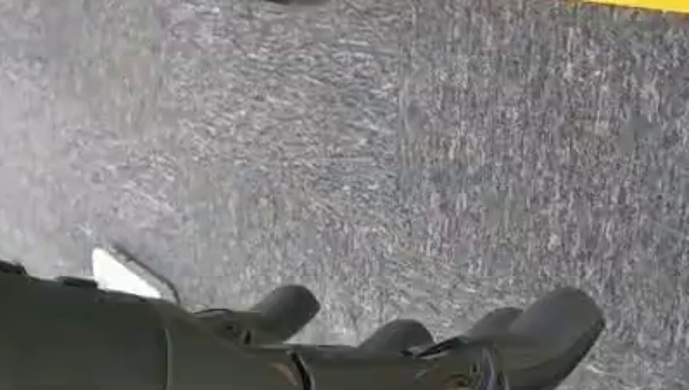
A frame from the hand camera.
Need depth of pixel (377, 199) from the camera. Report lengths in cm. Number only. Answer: 94.6
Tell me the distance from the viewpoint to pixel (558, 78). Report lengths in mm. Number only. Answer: 718
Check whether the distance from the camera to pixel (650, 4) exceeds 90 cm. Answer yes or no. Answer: No.
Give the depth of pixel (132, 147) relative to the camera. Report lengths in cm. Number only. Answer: 141.4
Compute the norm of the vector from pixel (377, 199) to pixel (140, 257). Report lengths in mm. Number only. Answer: 702
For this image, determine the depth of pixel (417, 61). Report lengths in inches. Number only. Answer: 33.4
